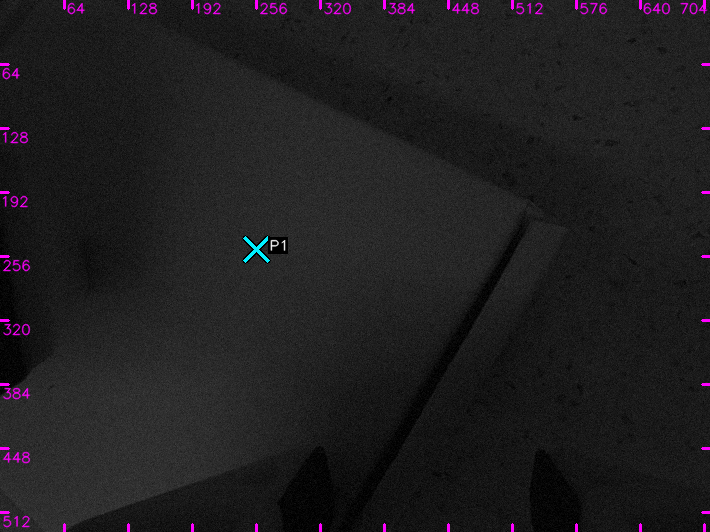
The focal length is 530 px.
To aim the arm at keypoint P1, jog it 3.6 cm left and 2.9 cm up.
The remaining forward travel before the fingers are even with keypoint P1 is 3.4 cm.
